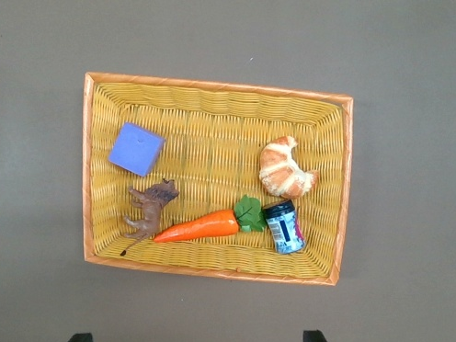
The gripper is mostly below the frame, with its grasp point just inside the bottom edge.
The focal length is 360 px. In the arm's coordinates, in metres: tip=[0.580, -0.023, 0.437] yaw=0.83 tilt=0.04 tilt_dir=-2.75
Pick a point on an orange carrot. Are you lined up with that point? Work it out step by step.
Orange carrot: pixel (220, 223)
Where the gripper would land: (224, 220)
Offset right in the picture ≈ -0.007 m
Offset up in the picture ≈ -0.006 m
Picture right, in the arm's axes = (cos(yaw), sin(yaw)) = (cos(0.83), sin(0.83)) = (0.675, 0.738)
Picture up, in the arm's axes = (-sin(yaw), cos(yaw)) = (-0.738, 0.675)
Move = offset right × picture right + offset up × picture up = -0.007 × (0.675, 0.738) + (-0.006) × (-0.738, 0.675) = (0.000, -0.009) m
Goal = tip + move = (0.580, -0.023) + (0.000, -0.009) = (0.580, -0.032) m
Distance to move = √(0.000² + (-0.009)²) = 0.009 m
Lined up (within 0.02 m)? 0.009 < 0.02, so yes
